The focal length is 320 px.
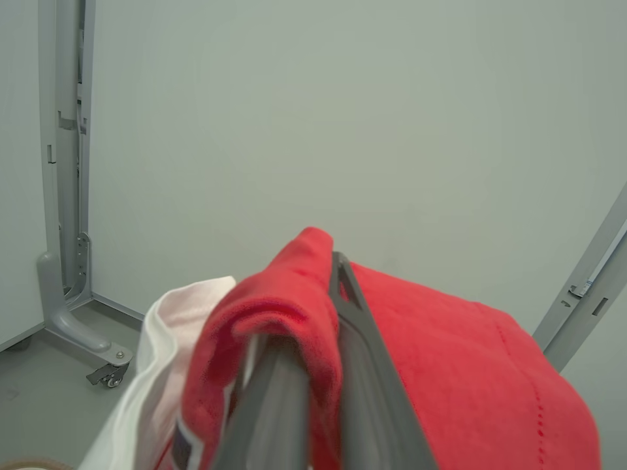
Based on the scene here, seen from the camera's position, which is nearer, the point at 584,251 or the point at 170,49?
the point at 584,251

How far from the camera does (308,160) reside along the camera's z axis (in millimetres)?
568

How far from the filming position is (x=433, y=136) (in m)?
0.502

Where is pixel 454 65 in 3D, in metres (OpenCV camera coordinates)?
(0.206, -0.246, 0.459)

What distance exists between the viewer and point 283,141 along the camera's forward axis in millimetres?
567

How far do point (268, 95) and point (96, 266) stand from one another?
599 mm

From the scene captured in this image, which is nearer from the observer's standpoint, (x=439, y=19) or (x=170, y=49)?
(x=439, y=19)

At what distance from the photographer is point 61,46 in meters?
0.538

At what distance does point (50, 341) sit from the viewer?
0.739 metres

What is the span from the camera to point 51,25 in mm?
491

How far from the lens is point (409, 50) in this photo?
0.466m

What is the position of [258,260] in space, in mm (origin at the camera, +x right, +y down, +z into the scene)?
(-110, 53, 653)

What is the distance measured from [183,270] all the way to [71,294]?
320mm

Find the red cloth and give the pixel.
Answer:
(457,373)

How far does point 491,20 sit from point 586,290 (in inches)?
17.62

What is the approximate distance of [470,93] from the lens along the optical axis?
0.467 metres

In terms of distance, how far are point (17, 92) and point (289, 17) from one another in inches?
17.59

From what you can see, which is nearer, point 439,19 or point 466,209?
point 439,19
